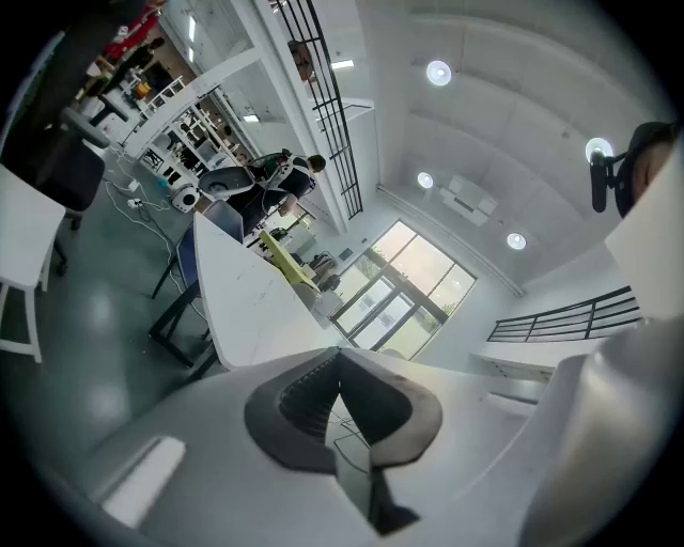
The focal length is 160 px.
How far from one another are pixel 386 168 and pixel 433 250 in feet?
10.50

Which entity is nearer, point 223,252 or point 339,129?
point 223,252

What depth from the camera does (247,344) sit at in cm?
30.5

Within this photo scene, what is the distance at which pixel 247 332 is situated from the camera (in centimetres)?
33.7

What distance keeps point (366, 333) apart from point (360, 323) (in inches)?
13.72

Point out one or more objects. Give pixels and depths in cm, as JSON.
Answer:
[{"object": "table", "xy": [246, 310], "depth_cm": 40.7}]

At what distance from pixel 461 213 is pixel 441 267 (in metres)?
1.79

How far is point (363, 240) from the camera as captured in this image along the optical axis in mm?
5323

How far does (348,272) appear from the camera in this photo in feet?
16.95

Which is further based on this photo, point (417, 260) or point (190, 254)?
point (417, 260)

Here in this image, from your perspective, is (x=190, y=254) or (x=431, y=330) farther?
(x=431, y=330)

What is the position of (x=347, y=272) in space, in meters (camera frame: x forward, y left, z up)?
(5.173, -0.220, -0.095)

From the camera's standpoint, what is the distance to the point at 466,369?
3.42 metres

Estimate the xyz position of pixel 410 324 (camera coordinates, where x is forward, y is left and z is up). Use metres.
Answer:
(4.338, -2.024, -1.577)

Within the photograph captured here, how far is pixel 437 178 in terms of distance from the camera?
13.430ft

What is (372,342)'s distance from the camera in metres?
4.37

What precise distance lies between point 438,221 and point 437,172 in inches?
59.25

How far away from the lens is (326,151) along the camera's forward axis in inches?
117.08
